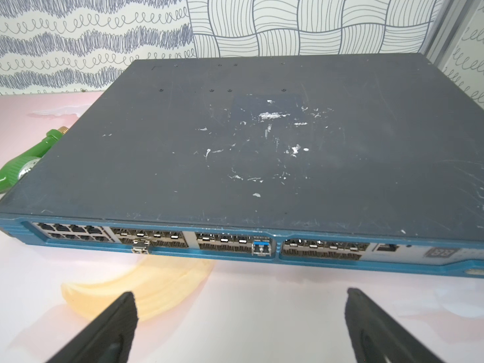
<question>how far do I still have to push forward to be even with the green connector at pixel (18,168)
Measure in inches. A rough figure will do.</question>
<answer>6 inches in the pointing direction.</answer>
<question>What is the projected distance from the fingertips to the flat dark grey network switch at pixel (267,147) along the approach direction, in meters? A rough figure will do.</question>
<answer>Roughly 0.14 meters.</answer>
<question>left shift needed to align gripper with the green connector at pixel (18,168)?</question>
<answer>Yes.</answer>
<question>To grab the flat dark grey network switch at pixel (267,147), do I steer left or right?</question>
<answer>I'm going with right.</answer>
